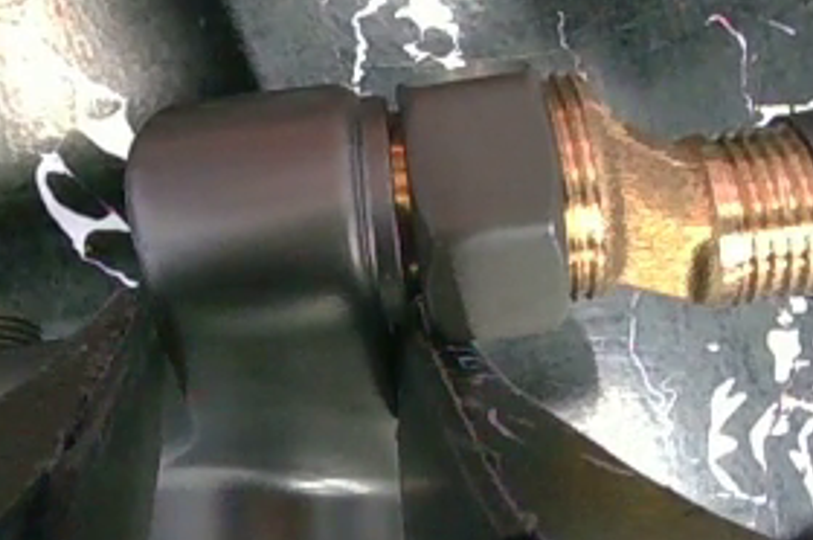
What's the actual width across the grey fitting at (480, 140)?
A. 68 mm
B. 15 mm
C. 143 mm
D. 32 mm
B
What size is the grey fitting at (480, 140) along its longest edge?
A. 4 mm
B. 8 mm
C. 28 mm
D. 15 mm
C
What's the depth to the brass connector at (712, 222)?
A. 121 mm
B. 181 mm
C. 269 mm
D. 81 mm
A
